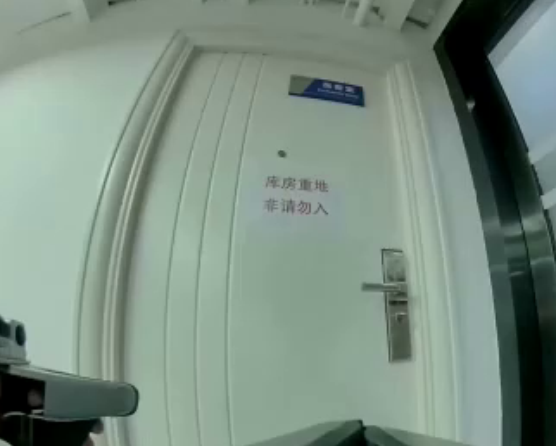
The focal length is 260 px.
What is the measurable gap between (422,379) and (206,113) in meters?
1.085

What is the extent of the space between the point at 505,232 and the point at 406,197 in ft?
1.172

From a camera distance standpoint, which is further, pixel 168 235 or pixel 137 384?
pixel 168 235

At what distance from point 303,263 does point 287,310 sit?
0.134 metres

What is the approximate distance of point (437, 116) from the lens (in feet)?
3.038

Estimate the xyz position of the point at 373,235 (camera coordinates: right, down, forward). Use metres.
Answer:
(0.280, 0.031, 0.745)

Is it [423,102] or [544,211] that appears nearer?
[544,211]

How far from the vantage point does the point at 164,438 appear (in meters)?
0.542

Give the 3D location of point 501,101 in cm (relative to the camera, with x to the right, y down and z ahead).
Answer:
(82.9, -56.4, 79.4)

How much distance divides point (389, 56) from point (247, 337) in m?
1.258

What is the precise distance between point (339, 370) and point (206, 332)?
35.9 cm

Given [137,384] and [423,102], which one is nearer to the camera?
[137,384]

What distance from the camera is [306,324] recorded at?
2.126ft

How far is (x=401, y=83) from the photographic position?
0.977m

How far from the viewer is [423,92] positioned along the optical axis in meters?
0.981

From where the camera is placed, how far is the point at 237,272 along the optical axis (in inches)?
27.96

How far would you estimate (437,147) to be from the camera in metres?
0.853

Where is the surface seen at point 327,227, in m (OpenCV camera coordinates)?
(0.139, 0.010, 0.758)

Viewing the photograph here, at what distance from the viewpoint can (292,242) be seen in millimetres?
740

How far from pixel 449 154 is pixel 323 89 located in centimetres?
53.5

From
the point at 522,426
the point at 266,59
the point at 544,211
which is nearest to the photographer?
the point at 522,426

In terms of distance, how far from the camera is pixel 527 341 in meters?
0.479

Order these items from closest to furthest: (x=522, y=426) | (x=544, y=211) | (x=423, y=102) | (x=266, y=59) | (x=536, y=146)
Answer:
(x=522, y=426), (x=544, y=211), (x=536, y=146), (x=423, y=102), (x=266, y=59)
